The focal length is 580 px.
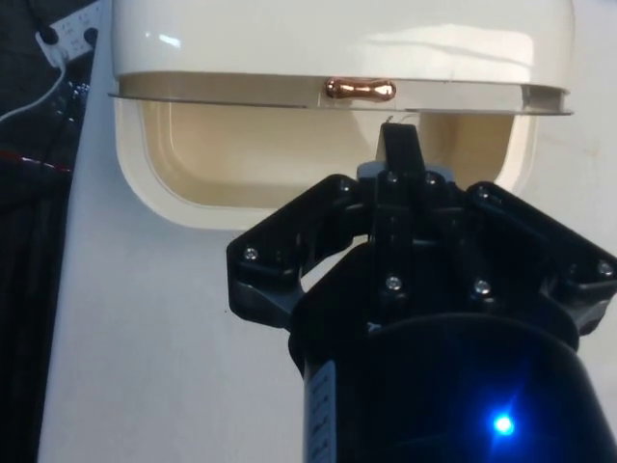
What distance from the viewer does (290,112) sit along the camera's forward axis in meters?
0.623

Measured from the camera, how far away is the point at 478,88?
14.63 inches

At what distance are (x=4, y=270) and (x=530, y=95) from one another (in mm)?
1252

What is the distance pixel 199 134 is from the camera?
2.034 ft

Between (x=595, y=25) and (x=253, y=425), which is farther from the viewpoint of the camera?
(x=253, y=425)

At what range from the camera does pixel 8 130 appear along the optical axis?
1362mm

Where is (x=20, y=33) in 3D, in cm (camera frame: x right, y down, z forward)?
(-65.0, -46.8, 132.6)

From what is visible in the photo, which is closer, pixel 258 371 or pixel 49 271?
pixel 258 371

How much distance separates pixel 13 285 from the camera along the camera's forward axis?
1.318m

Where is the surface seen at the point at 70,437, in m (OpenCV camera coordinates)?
(-0.279, 0.228, 0.690)

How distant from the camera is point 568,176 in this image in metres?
0.662

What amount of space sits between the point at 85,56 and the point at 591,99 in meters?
1.099

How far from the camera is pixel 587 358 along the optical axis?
0.710m

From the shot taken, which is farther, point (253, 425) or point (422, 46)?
point (253, 425)

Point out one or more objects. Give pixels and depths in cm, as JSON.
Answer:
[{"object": "handle", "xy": [358, 91], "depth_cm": 36.2}]

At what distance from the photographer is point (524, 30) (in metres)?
0.367

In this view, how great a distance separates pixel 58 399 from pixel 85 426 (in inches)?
1.76

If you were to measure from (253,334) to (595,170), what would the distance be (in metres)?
0.429
